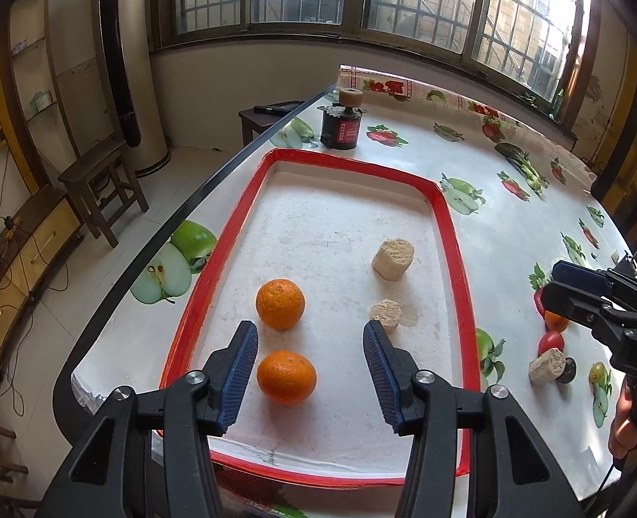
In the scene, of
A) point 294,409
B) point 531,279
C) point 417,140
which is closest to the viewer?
point 294,409

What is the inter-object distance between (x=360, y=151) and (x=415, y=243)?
0.632ft

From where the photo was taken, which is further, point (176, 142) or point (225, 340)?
point (176, 142)

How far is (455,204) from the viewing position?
319 mm

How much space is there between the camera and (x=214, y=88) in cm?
134.5

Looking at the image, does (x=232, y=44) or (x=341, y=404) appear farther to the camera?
(x=232, y=44)

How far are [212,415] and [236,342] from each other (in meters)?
0.04

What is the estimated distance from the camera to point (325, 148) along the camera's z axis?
1.215ft

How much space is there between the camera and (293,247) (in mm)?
237

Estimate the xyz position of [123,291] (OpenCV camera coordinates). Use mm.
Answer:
(-163, 27, 174)

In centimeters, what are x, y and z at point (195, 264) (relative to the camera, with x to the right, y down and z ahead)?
(-10.8, 0.5, 21.2)

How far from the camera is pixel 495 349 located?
0.19 meters

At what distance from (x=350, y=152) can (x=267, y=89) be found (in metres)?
1.31

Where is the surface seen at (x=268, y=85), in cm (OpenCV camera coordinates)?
(-28.9, -102.5, 128.5)

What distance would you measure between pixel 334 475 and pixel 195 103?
2002mm

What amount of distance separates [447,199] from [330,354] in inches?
10.55

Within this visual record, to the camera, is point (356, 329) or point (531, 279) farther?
point (531, 279)

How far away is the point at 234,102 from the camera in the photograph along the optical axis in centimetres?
141.3

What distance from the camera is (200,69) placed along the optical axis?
4.060ft

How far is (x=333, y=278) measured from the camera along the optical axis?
0.725 feet

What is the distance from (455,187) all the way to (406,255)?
22.0 centimetres

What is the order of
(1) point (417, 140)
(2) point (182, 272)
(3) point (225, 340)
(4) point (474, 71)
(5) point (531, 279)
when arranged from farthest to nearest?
(4) point (474, 71) → (1) point (417, 140) → (5) point (531, 279) → (2) point (182, 272) → (3) point (225, 340)

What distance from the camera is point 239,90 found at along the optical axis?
1341 millimetres
